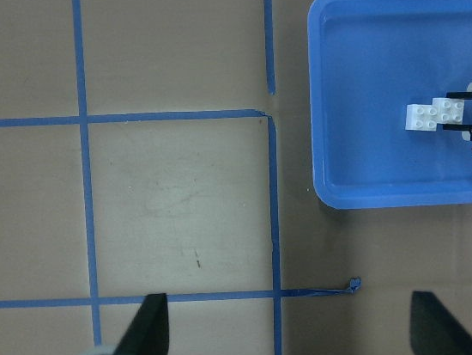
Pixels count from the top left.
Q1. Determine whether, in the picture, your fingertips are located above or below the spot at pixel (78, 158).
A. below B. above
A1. A. below

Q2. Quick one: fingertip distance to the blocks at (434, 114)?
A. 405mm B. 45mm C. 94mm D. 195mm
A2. A. 405mm

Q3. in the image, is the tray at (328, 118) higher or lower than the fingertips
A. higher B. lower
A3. A. higher

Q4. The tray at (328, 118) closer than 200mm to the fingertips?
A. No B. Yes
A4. A. No

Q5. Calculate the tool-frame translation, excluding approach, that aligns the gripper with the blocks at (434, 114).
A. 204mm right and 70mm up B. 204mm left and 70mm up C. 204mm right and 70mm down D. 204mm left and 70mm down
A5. A. 204mm right and 70mm up

